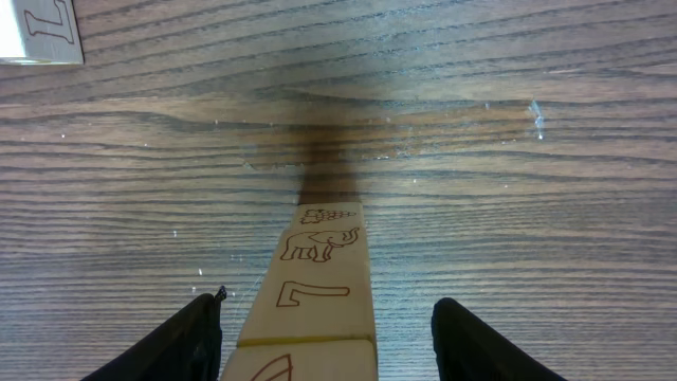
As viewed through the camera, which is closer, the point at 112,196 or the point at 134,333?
the point at 112,196

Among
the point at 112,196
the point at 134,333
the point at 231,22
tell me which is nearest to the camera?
the point at 231,22

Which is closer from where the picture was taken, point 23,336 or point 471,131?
point 471,131

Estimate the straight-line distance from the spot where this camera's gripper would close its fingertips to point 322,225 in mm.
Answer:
41

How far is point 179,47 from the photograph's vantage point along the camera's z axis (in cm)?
14.2

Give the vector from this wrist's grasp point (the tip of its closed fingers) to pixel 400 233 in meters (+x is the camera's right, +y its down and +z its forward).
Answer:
(0.031, -0.014, 0.067)

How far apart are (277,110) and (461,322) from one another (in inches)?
4.31

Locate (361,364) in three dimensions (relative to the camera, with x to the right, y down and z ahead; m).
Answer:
(0.005, 0.032, 0.063)

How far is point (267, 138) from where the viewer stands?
5.96 inches

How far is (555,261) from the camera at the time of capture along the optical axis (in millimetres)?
163

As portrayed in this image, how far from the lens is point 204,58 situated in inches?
5.64

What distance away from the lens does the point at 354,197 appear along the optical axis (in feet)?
0.52

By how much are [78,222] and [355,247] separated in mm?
142

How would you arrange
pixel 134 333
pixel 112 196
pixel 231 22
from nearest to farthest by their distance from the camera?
1. pixel 231 22
2. pixel 112 196
3. pixel 134 333

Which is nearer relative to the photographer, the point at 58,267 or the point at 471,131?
the point at 471,131

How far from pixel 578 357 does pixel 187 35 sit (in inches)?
9.60

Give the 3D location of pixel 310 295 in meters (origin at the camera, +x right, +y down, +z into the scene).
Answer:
(-0.006, 0.026, 0.085)

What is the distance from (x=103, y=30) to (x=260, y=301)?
0.442ft

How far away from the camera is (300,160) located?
15.3 centimetres

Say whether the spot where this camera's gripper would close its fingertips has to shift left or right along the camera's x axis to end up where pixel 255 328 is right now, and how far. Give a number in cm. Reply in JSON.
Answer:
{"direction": "left", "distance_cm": 1.7}

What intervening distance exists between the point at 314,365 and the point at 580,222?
0.498 feet

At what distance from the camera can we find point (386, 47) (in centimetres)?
14.0

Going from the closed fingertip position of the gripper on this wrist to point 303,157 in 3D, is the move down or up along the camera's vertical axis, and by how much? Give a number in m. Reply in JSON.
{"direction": "up", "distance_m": 0.049}

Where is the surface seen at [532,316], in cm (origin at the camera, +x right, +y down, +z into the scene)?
(9.9, 6.5, 17.2)

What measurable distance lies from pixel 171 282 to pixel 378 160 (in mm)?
119

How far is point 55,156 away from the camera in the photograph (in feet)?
0.51

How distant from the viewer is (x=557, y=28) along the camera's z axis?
0.14 metres
